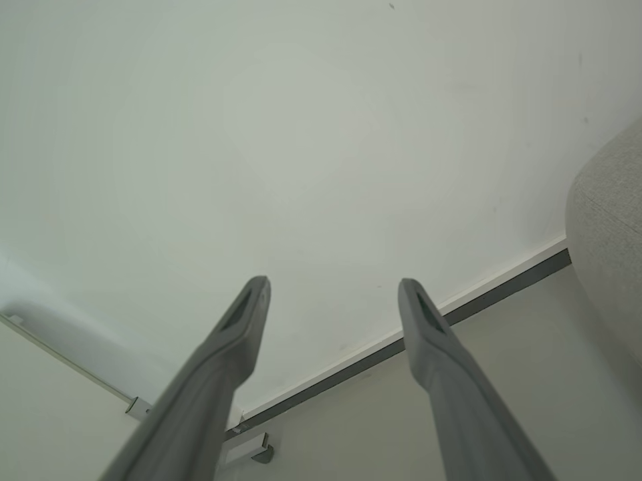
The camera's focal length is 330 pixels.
Has pixel (218,133) got more than 30 cm of space between it and the camera? Reply YES or NO. -> YES.
Has pixel (327,250) got more than 40 cm of space between it and the camera? Reply YES or NO. -> YES.
Has pixel (37,332) got more than 40 cm of space between it and the camera? Reply YES or NO. -> YES.
Has pixel (322,92) got more than 40 cm of space between it and the camera? Reply YES or NO. -> YES.
Has pixel (144,234) got more than 110 cm of space between it and the camera? Reply YES or NO. -> NO.
